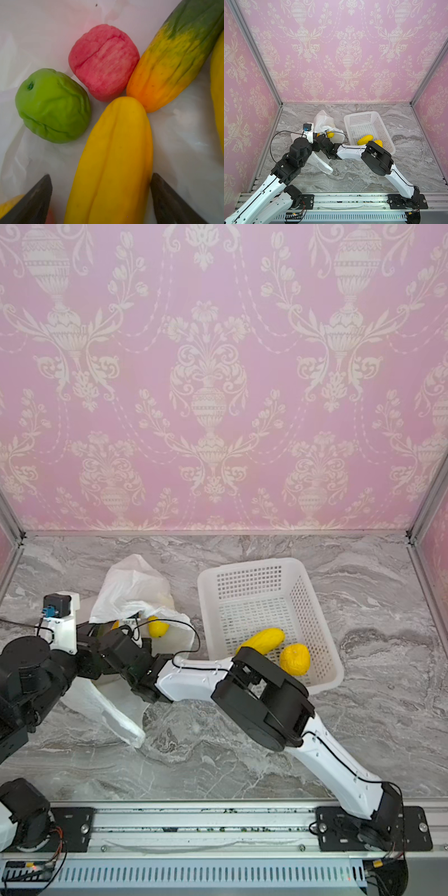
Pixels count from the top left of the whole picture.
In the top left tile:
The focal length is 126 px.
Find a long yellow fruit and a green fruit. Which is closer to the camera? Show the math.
Long yellow fruit: at (114, 155), depth ≈ 8.4 cm
Green fruit: at (52, 105), depth ≈ 11.5 cm
Depths: 8.4 < 11.5
Closer to the camera: long yellow fruit
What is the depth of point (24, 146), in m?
0.20
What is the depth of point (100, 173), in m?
0.08
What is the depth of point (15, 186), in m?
0.17
